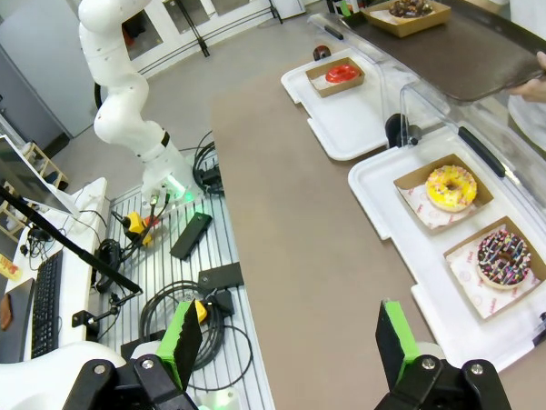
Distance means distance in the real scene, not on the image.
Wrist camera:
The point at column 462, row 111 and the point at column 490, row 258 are 22.0 centimeters apart.
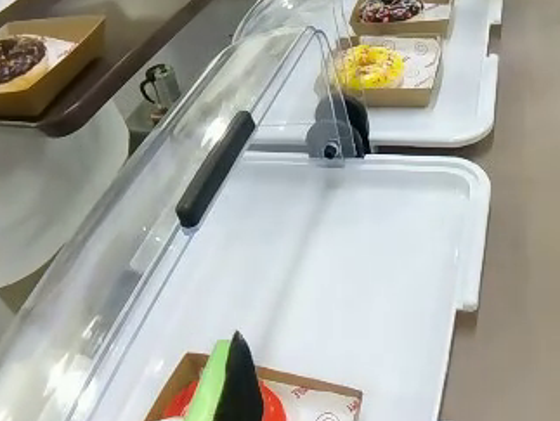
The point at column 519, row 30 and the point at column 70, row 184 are 63.6 centimeters apart.
